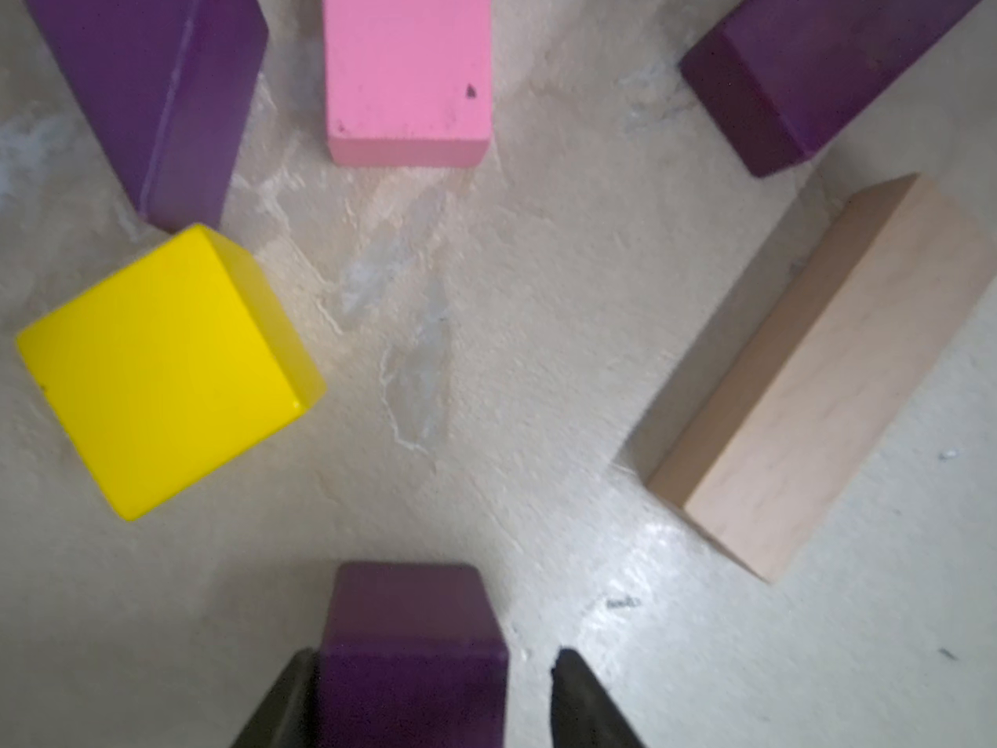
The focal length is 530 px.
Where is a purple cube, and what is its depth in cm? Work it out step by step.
Position in the image: (414, 647)
Edges: (317, 695), (505, 703)
Span in pixels = √((505 - 317)² + (703 - 695)²) = 188 px
Actual span ≈ 2.9 cm
Depth = focal length × actual span / span in pixels = 530 × 2.9 / 188 = 8.2 cm
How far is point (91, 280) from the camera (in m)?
0.10
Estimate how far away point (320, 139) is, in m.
0.10
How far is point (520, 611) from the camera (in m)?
0.11
